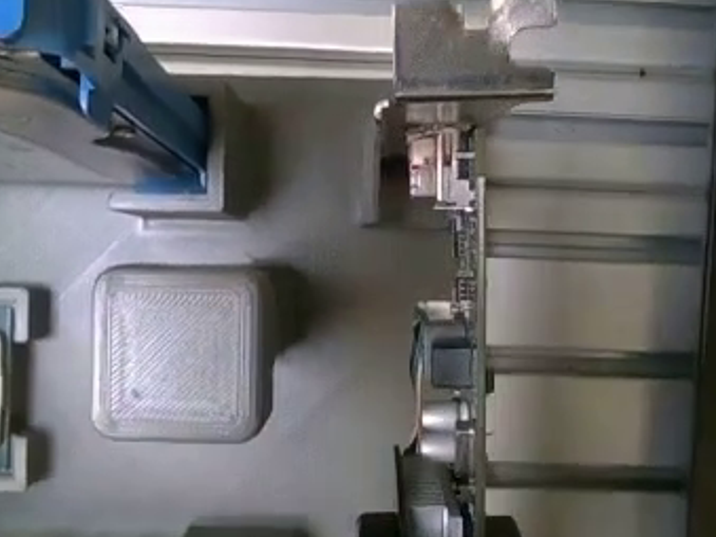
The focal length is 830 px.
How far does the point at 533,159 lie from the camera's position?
0.279 metres

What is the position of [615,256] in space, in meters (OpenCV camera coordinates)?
(0.087, -0.004, 0.278)

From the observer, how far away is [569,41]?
278 mm

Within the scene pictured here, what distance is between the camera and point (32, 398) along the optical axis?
27.4cm

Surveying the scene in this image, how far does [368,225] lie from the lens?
0.264m

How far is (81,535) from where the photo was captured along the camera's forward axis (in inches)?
10.81

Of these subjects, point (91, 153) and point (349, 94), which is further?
point (349, 94)

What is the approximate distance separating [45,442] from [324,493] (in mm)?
93

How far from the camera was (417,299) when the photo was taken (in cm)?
27.3

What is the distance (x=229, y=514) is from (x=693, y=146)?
0.648 ft

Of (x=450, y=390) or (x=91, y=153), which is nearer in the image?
(x=450, y=390)

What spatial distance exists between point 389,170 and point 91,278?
4.13 inches

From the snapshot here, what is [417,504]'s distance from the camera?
13.7 cm

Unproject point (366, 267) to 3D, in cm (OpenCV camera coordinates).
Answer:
(0.3, 0.0, 27.3)

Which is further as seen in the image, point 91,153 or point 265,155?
point 265,155

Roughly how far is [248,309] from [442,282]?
14.7cm

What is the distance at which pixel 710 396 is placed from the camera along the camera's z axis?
0.263m

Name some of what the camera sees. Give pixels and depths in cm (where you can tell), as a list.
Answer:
- flat grey plastic holder tray (324, 455): 27.4 cm
- gpu (453, 324)
